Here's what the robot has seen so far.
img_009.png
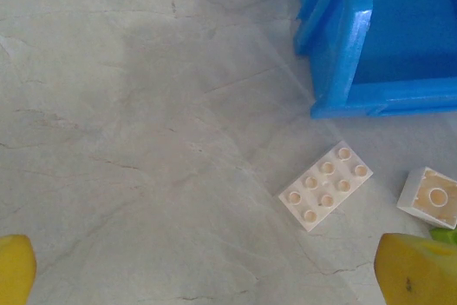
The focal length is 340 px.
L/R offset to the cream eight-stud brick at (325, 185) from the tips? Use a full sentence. The arm's lateral step to align the jaws with the cream eight-stud brick at (325, 185) is 8.7 cm to the right.
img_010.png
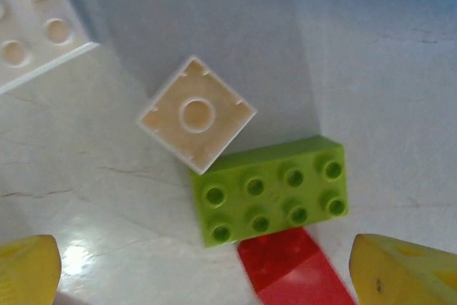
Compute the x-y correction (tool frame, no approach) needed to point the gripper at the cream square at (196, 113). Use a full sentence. The end effector points straight at the cream square at (196, 113) after shifting 0.2 cm to the left and 2.1 cm up.
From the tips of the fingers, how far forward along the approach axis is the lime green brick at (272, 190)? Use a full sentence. Along the tool axis, the lime green brick at (272, 190) sits beyond the tool tip by 4.3 cm.
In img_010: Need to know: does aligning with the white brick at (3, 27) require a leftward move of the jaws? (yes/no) Yes
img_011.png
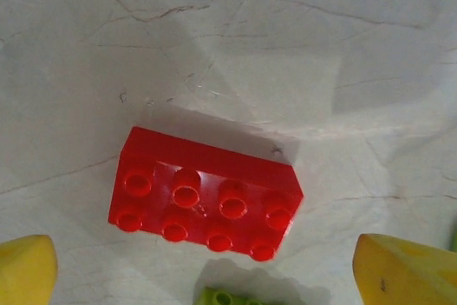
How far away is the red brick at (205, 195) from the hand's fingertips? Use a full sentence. The distance separating the red brick at (205, 195) from the fingertips is 2.6 cm.
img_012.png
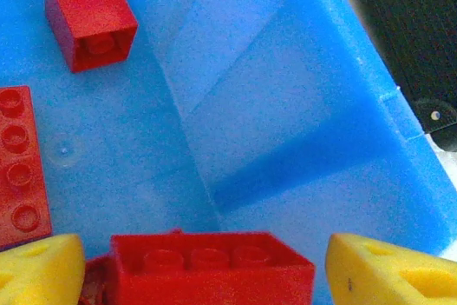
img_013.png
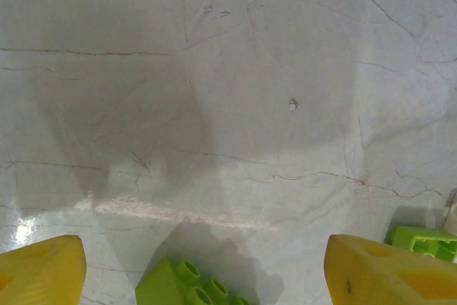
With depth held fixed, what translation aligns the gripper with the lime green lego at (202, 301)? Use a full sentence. The end effector points straight at the lime green lego at (202, 301) after shifting 0.0 cm to the left and 3.0 cm down.
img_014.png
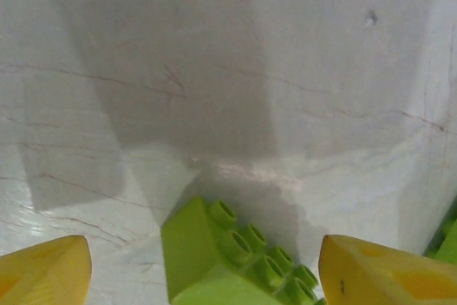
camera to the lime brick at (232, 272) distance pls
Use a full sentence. Looking through the camera, the lime brick at (232, 272) is about 9.0 cm away.
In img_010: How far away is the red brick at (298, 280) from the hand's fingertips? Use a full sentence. The Euclidean distance from the gripper fingertips to the red brick at (298, 280) is 5.9 cm.
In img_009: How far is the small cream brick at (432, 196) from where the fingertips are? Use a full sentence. From the fingertips, the distance to the small cream brick at (432, 196) comes to 21.3 cm.
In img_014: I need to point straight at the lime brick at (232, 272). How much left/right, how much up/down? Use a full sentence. The planar move that aligns the end effector with the lime brick at (232, 272) is 0.8 cm to the right and 0.3 cm down.
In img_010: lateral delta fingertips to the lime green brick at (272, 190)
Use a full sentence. The side offset from the fingertips to the lime green brick at (272, 190) works out to 2.7 cm to the right.
